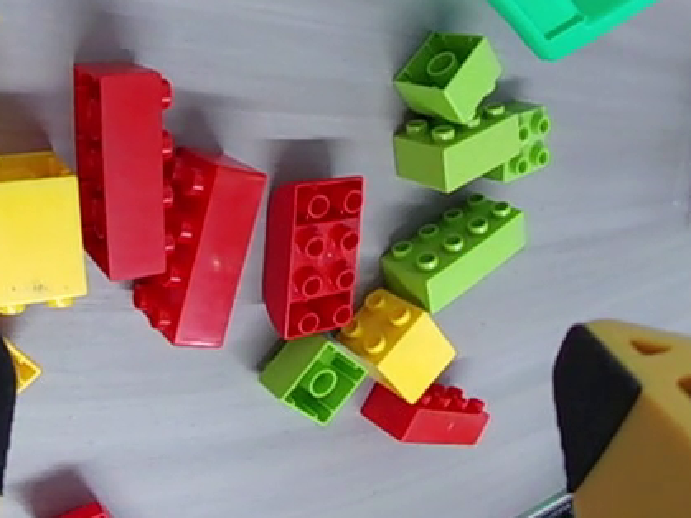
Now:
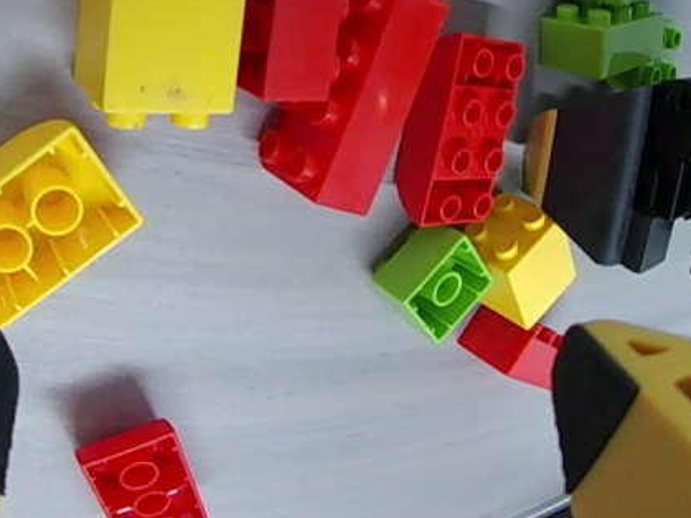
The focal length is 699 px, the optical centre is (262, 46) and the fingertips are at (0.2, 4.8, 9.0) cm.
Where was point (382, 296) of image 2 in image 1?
[268, 391]
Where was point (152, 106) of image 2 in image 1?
[24, 298]
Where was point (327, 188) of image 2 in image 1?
[181, 332]
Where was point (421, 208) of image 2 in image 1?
[283, 325]
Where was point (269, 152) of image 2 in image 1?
[139, 302]
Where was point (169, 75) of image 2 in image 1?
[31, 276]
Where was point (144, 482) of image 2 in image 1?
out of view
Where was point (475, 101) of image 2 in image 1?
[315, 238]
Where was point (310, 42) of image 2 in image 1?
[139, 233]
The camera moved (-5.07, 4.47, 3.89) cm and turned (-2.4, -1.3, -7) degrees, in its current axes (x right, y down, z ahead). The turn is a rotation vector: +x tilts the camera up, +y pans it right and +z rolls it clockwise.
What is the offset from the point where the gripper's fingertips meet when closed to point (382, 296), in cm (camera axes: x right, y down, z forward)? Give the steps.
Match in image 1: (268, 391)
Lens distortion: too large to triangulate
Estimated depth ≈ 24.2 cm
Right of the camera ≈ 4.4 cm
Down from the camera ≈ 9.2 cm
From the fingertips = (right, down, depth) - fingertips = (4.4, 9.2, 24.2) - (0.2, 4.8, 9.0) = (4.2, 4.4, 15.2) cm
Between the fingers? no
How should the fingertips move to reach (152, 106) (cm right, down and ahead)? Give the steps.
Match in image 1: (24, 298)
Lens distortion: too large to triangulate
Estimated depth ≈ 15.3 cm
Right of the camera = (x - centre x) * depth / focal length = (152 - 262) * 15.3 / 699 = -2.4 cm
Down from the camera = (y - centre y) * depth / focal length = (106 - 46) * 15.3 / 699 = 1.3 cm
From the fingertips = (right, down, depth) - fingertips = (-2.4, 1.3, 15.3) - (0.2, 4.8, 9.0) = (-2.6, -3.5, 6.3) cm
Between the fingers? no
